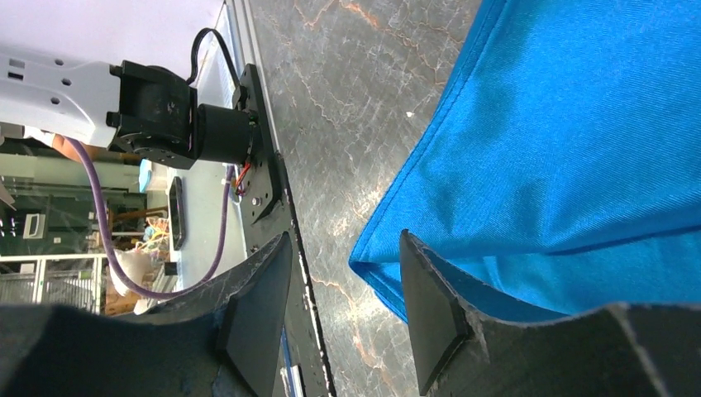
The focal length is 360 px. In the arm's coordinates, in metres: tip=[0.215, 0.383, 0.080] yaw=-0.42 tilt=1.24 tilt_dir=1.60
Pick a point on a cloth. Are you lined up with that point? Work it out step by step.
Cloth: at (546, 186)
Where the gripper would land, going straight down: (449, 241)
Offset right in the image ≈ 0.056 m
Offset up in the image ≈ 0.020 m
Image right, in the arm's axes = (cos(yaw), sin(yaw)) = (cos(-0.42), sin(-0.42)) = (0.913, -0.408)
Image up, in the arm's axes = (-sin(yaw), cos(yaw)) = (0.408, 0.913)
Move = offset right × image right + offset up × image up = 0.056 × (0.913, -0.408) + 0.020 × (0.408, 0.913) = (0.059, -0.005) m
Goal = tip + move = (0.215, 0.383) + (0.059, -0.005) = (0.274, 0.378) m
Distance to move = √(0.059² + (-0.005)²) = 0.059 m
Lined up (within 0.02 m)? 0.059 ≥ 0.02, so no
